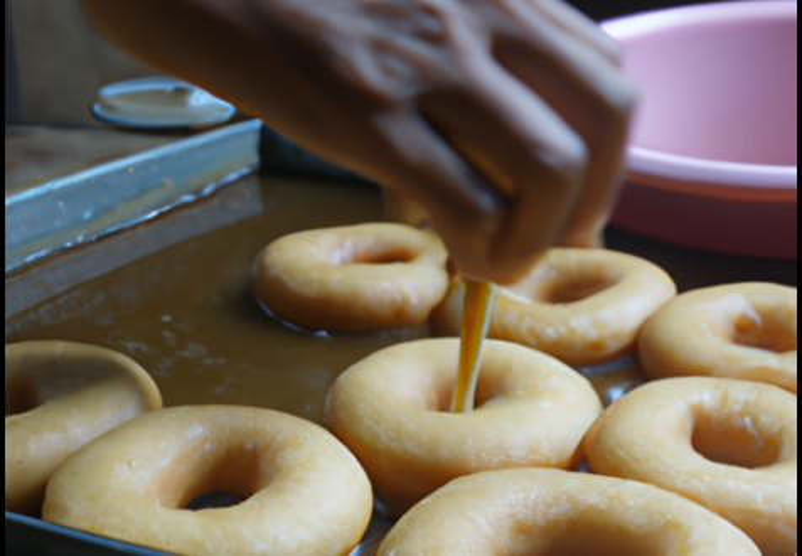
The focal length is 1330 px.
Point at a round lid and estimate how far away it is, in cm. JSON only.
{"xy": [159, 105], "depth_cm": 74.2}
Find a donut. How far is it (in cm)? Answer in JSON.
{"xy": [450, 440], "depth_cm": 43.7}
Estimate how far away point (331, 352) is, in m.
0.529
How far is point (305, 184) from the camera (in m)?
0.688
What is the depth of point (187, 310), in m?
0.556
